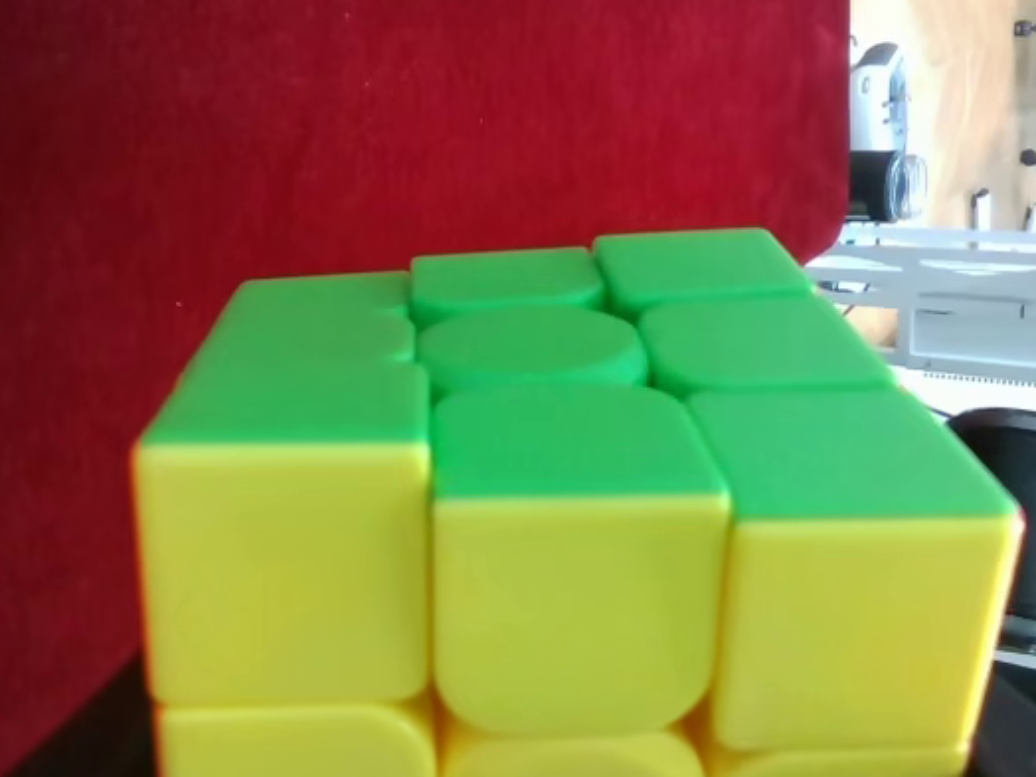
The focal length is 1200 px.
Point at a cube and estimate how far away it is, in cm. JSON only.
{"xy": [582, 503], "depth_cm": 7.0}
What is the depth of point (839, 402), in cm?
8.4
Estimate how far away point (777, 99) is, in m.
0.74
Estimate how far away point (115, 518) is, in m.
0.36
